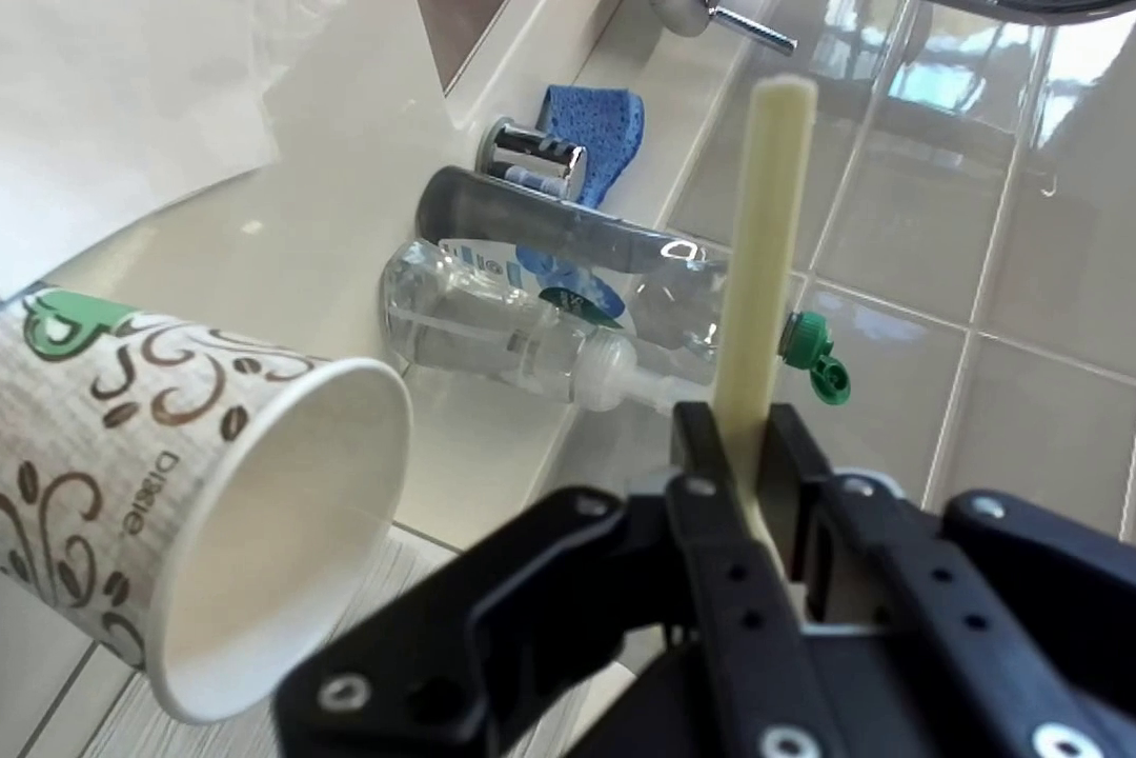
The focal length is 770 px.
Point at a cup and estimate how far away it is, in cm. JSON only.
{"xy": [135, 432], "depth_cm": 15.6}
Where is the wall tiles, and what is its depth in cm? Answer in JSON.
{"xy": [1076, 253], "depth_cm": 48.7}
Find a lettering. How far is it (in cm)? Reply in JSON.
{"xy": [150, 493], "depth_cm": 14.9}
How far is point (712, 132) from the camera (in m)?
0.526
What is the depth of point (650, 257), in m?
0.389
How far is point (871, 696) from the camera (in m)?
0.085
